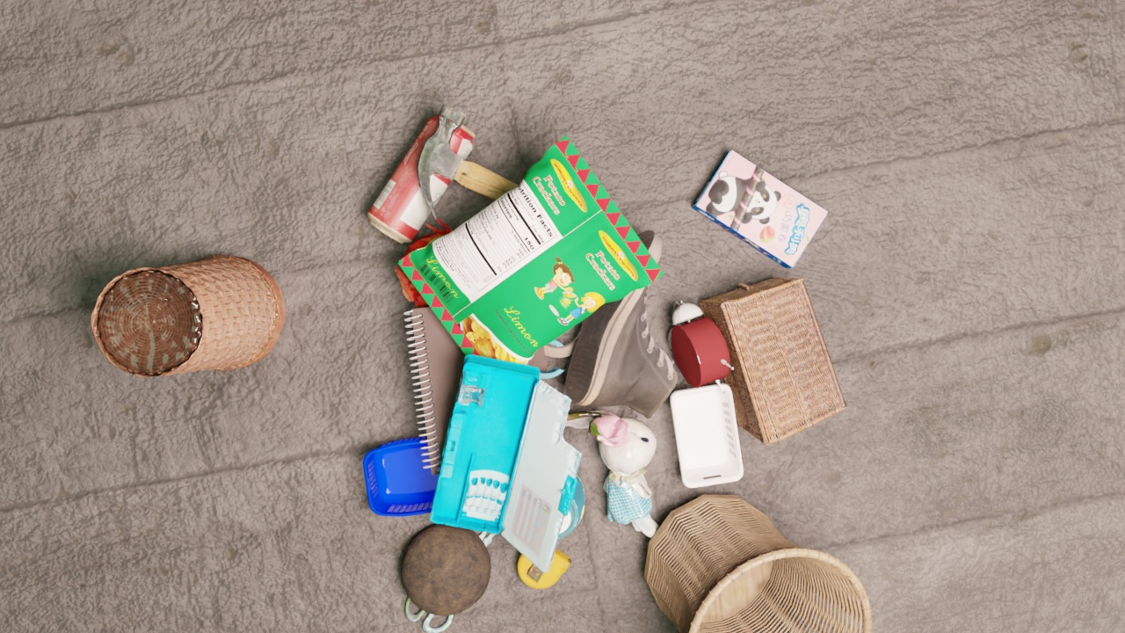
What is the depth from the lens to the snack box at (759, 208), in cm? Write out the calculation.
Edge pixels: (711, 176), (810, 240)
Actual span parallel to the image plane: about 15.6 cm
Span in the image = sqrt((810 - 711)^2 + (240 - 176)^2) = 118 px
Focal length: about 810 px
Depth = focal length * actual span / span in the image = 810 * 15.6 / 118 = 107.1 cm
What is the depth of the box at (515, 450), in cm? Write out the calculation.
Edge pixels: (532, 366), (494, 533)
Actual span parallel to the image plane: about 20.6 cm
Span in the image = sqrt((532 - 494)^2 + (533 - 366)^2) = 171 px
Depth = focal length * actual span / span in the image = 810 * 20.6 / 171 = 97.6 cm
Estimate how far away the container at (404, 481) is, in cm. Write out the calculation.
Edge pixels: (400, 439), (400, 516)
Actual span parallel to the image plane: about 10.1 cm
Span in the image = 516 - 439 = 77 px
Depth = focal length * actual span / span in the image = 810 * 10.1 / 77 = 106.2 cm
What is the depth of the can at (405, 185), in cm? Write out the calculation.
Edge pixels: (464, 114), (384, 235)
Actual span parallel to the image plane: about 18.5 cm
Span in the image = sqrt((464 - 384)^2 + (235 - 114)^2) = 145 px
Depth = focal length * actual span / span in the image = 810 * 18.5 / 145 = 103.3 cm
